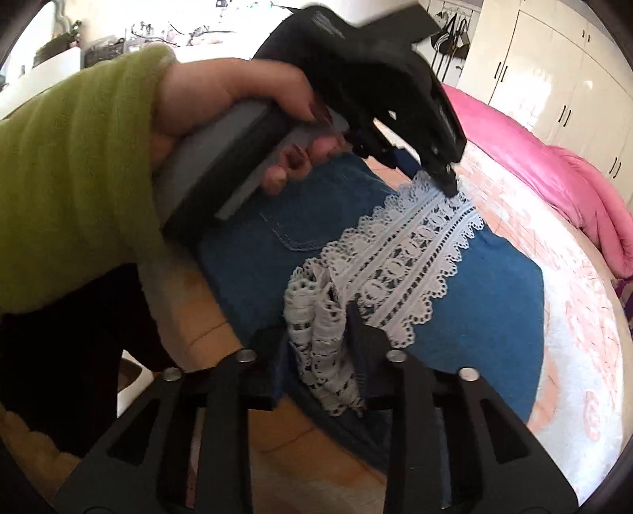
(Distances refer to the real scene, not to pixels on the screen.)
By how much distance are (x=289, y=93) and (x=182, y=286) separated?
10.9 centimetres

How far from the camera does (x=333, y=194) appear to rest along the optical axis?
164 mm

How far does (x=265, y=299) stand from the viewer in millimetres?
115

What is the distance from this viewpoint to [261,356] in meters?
0.078

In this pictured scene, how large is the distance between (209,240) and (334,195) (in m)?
0.087

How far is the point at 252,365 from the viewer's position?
0.073 m

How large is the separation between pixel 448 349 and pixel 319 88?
0.143 m

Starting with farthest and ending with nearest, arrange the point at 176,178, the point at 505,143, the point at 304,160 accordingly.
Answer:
the point at 505,143 > the point at 304,160 > the point at 176,178

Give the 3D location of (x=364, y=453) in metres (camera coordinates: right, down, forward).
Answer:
(0.020, 0.085, 0.076)

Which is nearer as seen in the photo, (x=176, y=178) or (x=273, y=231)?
(x=176, y=178)

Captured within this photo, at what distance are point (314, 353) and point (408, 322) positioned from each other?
52 mm

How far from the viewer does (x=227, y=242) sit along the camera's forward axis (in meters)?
0.128

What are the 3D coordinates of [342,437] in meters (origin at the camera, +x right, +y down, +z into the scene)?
(0.011, 0.077, 0.080)

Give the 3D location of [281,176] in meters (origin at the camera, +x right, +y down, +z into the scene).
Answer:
(-0.016, -0.034, 0.105)

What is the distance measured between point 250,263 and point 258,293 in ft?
0.057

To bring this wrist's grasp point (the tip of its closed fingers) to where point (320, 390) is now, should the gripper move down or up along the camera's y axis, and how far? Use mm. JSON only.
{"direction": "down", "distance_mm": 19}

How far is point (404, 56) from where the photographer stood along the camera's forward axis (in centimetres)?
6.8

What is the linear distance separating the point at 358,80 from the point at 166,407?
12.9 centimetres

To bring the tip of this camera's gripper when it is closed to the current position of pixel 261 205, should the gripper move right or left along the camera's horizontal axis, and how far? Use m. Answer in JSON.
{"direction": "left", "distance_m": 0.035}

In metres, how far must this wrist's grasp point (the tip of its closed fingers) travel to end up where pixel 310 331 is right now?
0.034

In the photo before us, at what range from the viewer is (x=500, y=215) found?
28.7cm

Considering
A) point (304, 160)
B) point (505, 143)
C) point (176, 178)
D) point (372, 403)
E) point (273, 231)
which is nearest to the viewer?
point (372, 403)

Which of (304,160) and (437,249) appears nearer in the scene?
(304,160)

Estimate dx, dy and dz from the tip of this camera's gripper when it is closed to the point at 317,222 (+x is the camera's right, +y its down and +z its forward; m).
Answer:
(0.000, -0.055, 0.018)

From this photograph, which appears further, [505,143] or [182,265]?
[505,143]

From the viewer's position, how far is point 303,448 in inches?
3.03

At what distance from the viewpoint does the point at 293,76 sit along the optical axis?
0.075m
